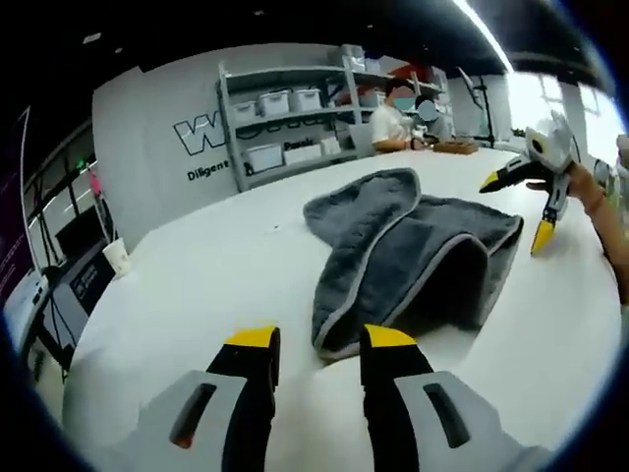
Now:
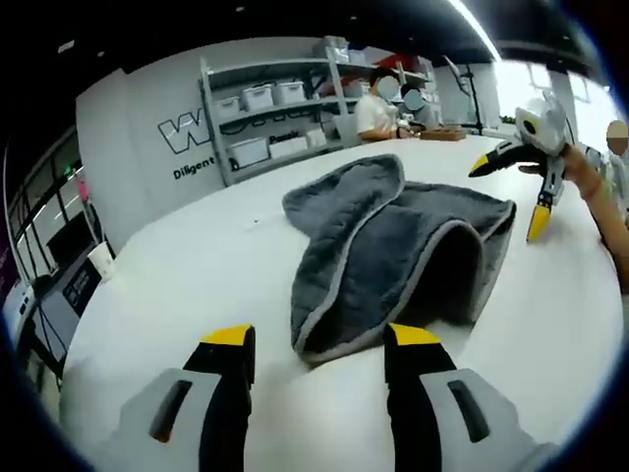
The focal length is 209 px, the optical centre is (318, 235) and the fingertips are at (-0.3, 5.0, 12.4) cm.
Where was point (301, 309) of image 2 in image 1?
[322, 311]
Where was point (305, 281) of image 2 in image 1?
[327, 286]
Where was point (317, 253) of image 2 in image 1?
[339, 260]
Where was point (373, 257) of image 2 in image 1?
[389, 265]
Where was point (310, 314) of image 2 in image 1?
[330, 315]
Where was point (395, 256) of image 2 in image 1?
[408, 265]
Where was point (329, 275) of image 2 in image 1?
[349, 281]
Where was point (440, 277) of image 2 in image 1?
[451, 285]
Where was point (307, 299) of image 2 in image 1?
[328, 302]
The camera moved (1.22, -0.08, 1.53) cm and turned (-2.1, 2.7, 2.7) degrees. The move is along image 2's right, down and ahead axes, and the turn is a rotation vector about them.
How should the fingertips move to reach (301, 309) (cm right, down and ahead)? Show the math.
Same point in image 1: (322, 311)
Lens distortion: too large to triangulate
Depth by eye ≈ 14.9 cm
Right of the camera ≈ -1.2 cm
Down from the camera ≈ 5.6 cm
From the fingertips = (right, down, depth) - fingertips = (-1.2, 5.6, 14.9) - (-0.3, 5.0, 12.4) = (-0.9, 0.6, 2.5) cm
If I closed now, would that point be between the fingertips? no
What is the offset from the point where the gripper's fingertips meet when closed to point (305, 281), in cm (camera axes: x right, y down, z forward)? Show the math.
Same point in image 1: (327, 286)
Lens distortion: small
Without the rotation = (327, 286) rotated by (2.1, -2.7, -2.7) degrees = (319, 278)
Shift in x = 319 - 305 = 14 px
Pixels from centre = 319 - 318 = 1 px
Depth = (focal length * move right - pixels from centre * move ahead) / shift = (209 * 1.22 - 1 * 1.53) / 14 = (254.98 - 1.53) / 14 = 253.45 / 14 = 18.1 cm
Right of the camera = (x - centre x) * depth / focal length = (305 - 318) * 18.1 / 209 = -1.1 cm
Down from the camera = (y - centre y) * depth / focal length = (281 - 235) * 18.1 / 209 = 4.0 cm
From the fingertips = (right, down, depth) - fingertips = (-1.1, 4.0, 18.1) - (-0.3, 5.0, 12.4) = (-0.8, -1.0, 5.7) cm
If I closed now, would that point be between the fingertips? no
